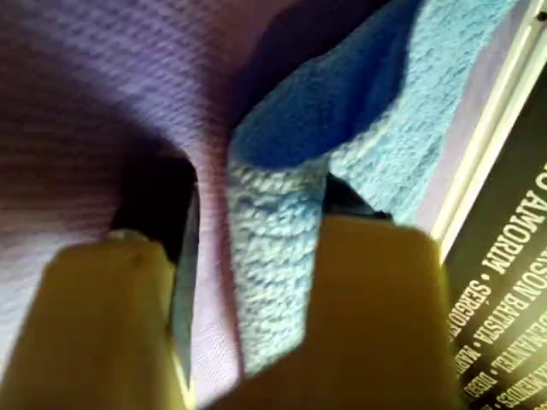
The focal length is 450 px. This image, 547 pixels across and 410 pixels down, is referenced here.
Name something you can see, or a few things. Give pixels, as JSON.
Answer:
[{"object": "cloth", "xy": [282, 255]}]

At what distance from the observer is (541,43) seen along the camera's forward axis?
0.287 metres
